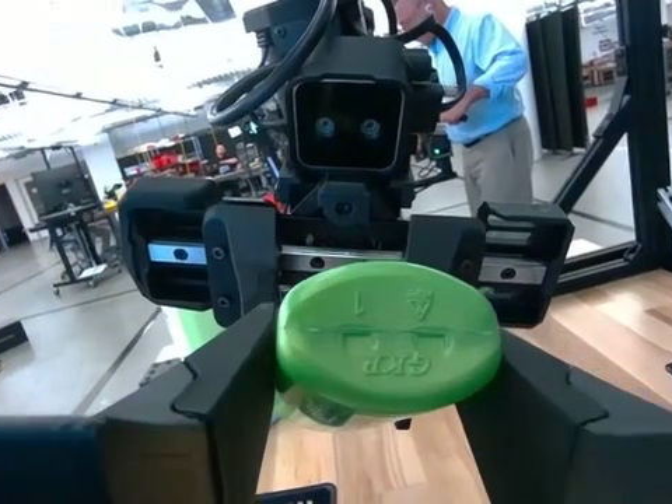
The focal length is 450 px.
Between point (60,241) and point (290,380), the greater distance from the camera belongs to point (60,241).
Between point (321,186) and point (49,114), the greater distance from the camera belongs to point (49,114).
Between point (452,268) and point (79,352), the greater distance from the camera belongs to point (79,352).
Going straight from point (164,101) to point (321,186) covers 5.2 m.
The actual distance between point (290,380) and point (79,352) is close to 4.1 m.
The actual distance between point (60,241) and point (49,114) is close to 1.4 m.
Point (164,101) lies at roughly 4.8 m from the camera.
